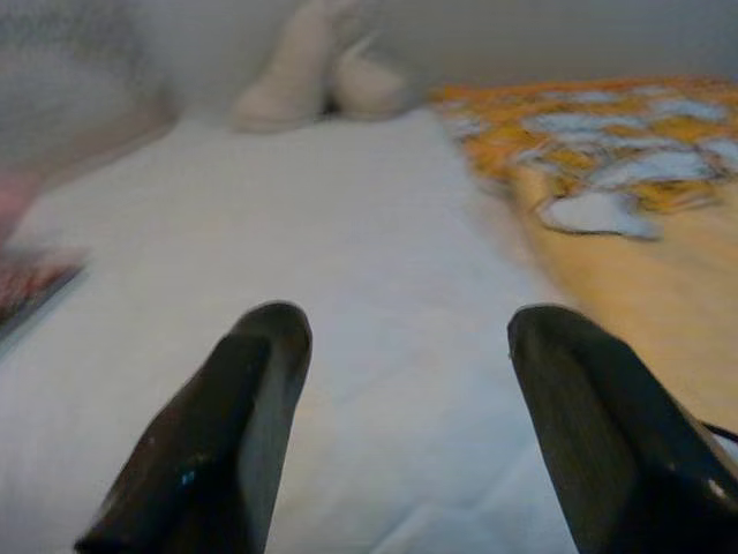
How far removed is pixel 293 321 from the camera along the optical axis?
0.095m

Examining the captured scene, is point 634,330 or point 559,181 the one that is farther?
point 559,181

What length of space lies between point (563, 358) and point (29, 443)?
1.366ft

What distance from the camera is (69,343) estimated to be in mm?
448

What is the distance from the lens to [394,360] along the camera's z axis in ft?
1.295

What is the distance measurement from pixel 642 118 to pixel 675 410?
1107 millimetres

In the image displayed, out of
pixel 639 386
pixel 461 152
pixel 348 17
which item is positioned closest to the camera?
pixel 639 386

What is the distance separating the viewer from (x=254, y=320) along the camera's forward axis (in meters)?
0.092

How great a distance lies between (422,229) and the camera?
0.617 metres

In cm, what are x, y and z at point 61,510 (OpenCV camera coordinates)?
(-21.4, 15.9, 32.7)

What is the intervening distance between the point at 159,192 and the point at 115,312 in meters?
0.418

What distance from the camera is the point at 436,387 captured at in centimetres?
36.8

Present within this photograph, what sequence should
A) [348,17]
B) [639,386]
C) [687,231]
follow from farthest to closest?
[348,17] → [687,231] → [639,386]

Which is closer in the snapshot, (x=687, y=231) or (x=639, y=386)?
(x=639, y=386)

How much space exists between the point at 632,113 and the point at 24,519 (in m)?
1.172

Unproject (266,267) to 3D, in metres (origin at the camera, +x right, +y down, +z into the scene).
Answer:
(-0.124, -0.014, 0.557)

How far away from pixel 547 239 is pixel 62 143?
3.308ft

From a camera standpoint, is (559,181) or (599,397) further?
(559,181)

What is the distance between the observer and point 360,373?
386mm

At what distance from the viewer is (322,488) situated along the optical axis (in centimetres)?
31.8

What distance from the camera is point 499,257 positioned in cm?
53.6

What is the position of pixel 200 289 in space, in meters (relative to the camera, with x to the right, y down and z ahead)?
(-0.190, 0.011, 0.523)

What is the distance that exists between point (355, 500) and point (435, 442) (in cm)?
6.6
